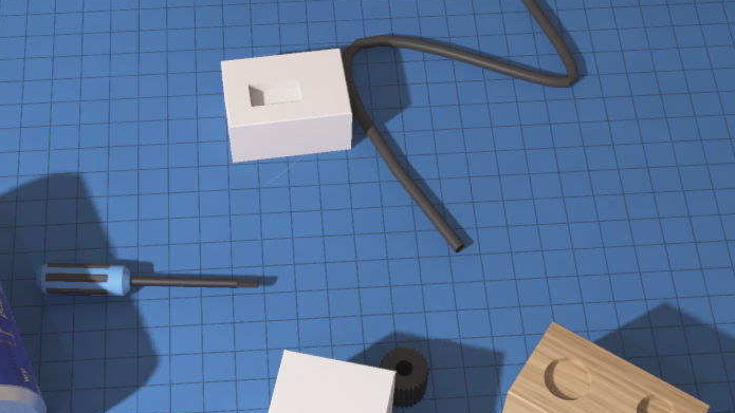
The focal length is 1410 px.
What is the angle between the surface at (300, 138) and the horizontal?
90°

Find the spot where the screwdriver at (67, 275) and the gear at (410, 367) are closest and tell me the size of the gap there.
7 centimeters

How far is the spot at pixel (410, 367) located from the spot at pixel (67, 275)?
17 centimeters

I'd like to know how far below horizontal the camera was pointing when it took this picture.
57°

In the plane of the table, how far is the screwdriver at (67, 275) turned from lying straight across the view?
1°

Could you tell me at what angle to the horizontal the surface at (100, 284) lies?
52°

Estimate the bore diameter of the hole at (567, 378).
2 centimeters

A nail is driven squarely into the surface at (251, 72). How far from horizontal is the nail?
90°

